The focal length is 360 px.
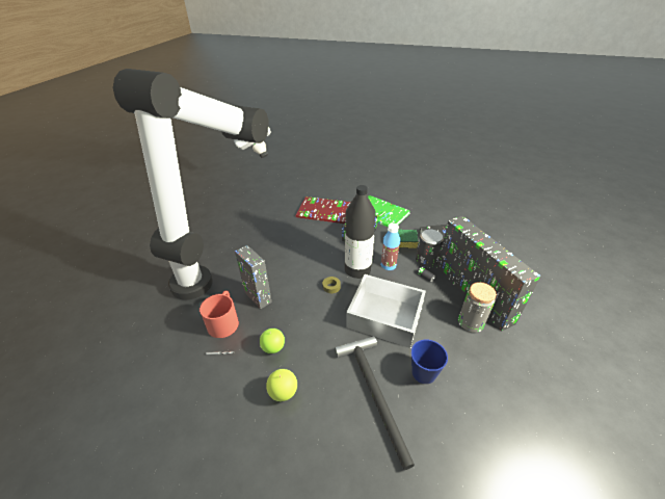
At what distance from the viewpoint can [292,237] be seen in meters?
1.331

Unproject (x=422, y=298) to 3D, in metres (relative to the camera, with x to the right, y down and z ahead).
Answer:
(0.252, 0.138, 1.010)

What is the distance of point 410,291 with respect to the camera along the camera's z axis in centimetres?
104.6

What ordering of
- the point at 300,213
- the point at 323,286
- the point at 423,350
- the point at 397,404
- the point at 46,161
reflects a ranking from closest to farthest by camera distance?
the point at 397,404 < the point at 423,350 < the point at 323,286 < the point at 300,213 < the point at 46,161

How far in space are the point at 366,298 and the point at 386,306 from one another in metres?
0.064

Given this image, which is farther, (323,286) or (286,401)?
(323,286)

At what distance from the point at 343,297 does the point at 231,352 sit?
1.181 feet

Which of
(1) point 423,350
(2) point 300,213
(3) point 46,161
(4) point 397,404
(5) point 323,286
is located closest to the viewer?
(4) point 397,404

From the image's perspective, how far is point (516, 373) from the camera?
2.975 ft

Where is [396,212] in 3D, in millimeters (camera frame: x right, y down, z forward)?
(254, -146, 1428)

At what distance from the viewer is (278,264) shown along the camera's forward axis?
1.220 meters

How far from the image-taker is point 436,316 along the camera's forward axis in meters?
1.047

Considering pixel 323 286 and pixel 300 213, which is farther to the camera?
pixel 300 213

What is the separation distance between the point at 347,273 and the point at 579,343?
0.674m

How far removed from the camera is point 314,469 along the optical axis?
74.6 centimetres

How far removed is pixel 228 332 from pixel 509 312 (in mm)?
760

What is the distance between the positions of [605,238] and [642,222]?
0.715 ft

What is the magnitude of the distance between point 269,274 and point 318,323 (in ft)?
0.853

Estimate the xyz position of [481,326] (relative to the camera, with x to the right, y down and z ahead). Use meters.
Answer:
(0.409, 0.212, 0.986)

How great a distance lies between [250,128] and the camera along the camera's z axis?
1002mm

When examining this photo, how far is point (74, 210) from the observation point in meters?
1.477

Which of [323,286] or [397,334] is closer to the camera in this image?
[397,334]

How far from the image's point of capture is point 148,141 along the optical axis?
2.799 feet
